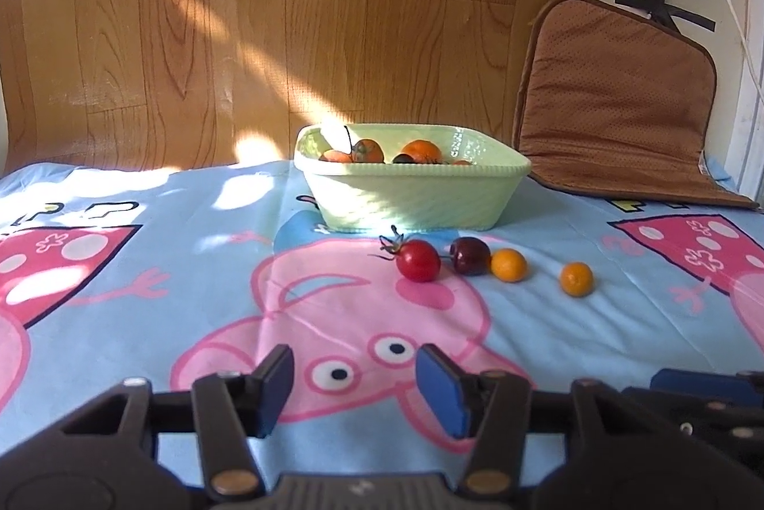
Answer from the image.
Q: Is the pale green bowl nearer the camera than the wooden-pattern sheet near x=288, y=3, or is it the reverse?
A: pale green bowl
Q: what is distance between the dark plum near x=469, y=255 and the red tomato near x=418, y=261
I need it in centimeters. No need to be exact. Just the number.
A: 3
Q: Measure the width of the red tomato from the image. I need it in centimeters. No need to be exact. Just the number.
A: 3
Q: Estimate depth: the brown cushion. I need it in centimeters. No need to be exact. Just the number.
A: 48
